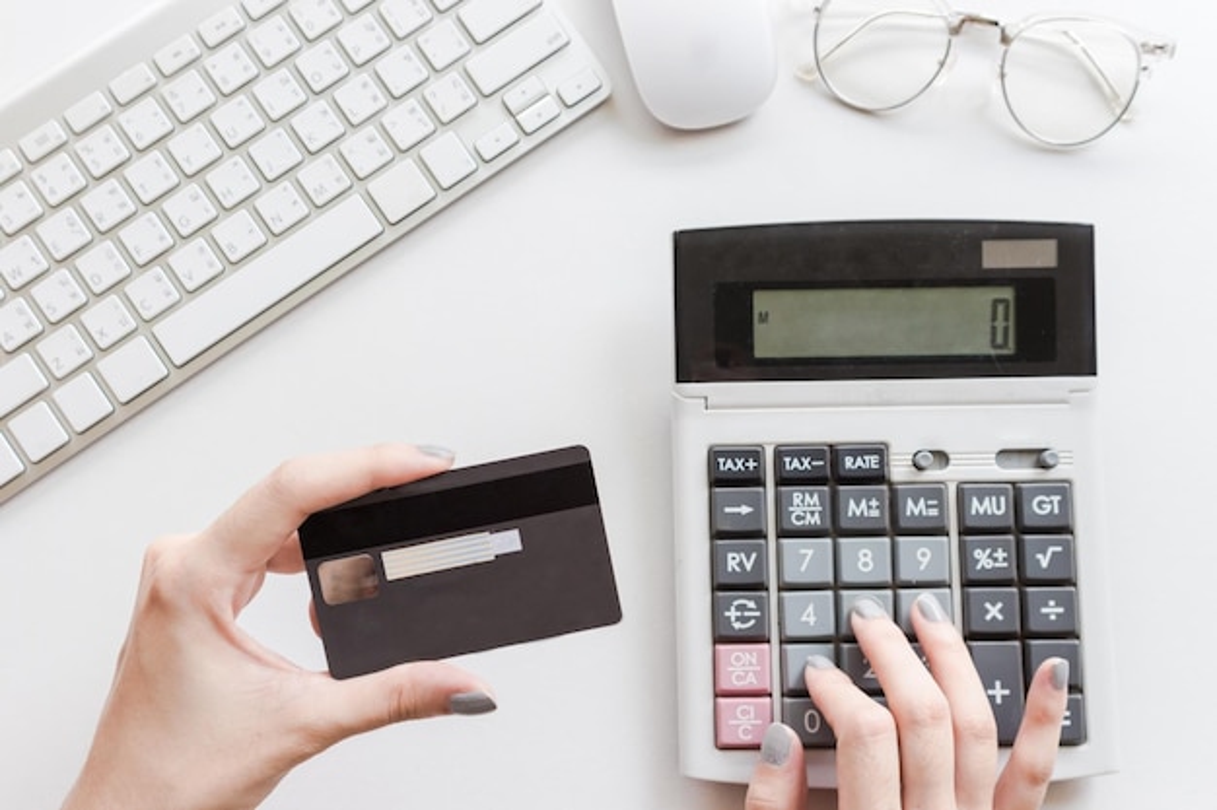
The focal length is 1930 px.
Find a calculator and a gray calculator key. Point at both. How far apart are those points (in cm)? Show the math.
Calculator: pixel (883, 471), depth ≈ 63.4 cm
Gray calculator key: pixel (1002, 682), depth ≈ 62.7 cm
Difference across the image ≈ 7.8 cm
Depth difference = 63.4 − 62.7 = 0.7 cm
Distance = √(difference across the image² + depth difference²) = √(7.8² + 0.7²) = 7.8 cm
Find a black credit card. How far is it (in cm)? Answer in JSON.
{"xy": [463, 564], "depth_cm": 58.9}
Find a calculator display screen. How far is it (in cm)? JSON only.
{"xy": [885, 323], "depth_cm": 63.9}
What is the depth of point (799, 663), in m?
0.627
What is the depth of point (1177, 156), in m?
0.681
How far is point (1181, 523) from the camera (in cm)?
66.8
